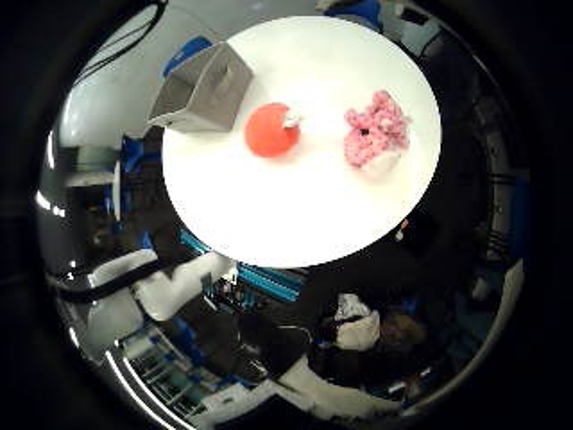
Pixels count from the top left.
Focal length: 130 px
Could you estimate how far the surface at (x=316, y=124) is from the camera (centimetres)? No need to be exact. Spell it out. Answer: Twenty-eight centimetres
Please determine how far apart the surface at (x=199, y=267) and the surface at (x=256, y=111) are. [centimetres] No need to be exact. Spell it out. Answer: Forty-two centimetres
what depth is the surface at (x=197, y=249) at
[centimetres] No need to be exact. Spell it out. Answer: Fifty-four centimetres
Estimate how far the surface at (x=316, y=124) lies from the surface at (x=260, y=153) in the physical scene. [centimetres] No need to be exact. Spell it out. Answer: Fifteen centimetres
